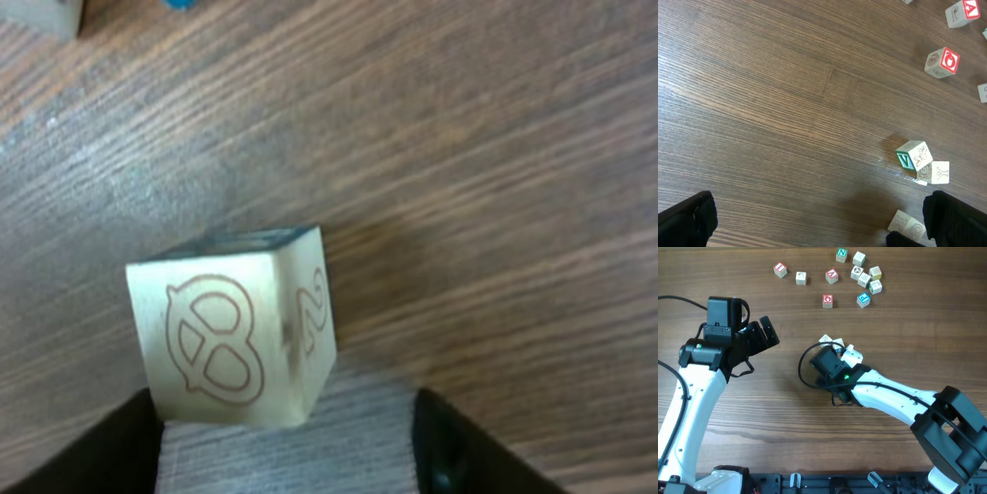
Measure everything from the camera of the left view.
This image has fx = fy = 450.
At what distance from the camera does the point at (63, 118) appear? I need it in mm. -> Close to 106 millimetres.
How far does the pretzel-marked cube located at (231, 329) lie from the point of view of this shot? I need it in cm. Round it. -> 7 centimetres, roughly.
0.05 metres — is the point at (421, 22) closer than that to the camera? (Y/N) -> N
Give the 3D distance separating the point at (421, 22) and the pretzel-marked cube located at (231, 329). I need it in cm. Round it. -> Around 7 centimetres, point to point.
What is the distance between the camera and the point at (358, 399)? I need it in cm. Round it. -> Approximately 10 centimetres.
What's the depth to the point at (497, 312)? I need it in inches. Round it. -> Approximately 4 inches.
